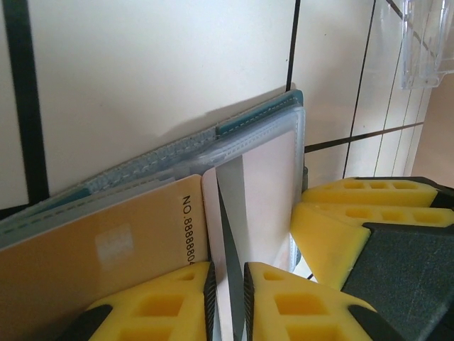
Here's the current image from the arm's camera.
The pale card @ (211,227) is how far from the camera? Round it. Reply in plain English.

Approximately 9 cm.

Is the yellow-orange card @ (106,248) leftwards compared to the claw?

Yes

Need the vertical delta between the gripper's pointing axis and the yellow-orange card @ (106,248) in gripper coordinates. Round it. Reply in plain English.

Offset is 3 cm up.

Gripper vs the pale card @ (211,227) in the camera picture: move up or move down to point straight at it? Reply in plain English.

It has to go up to point at the pale card @ (211,227).

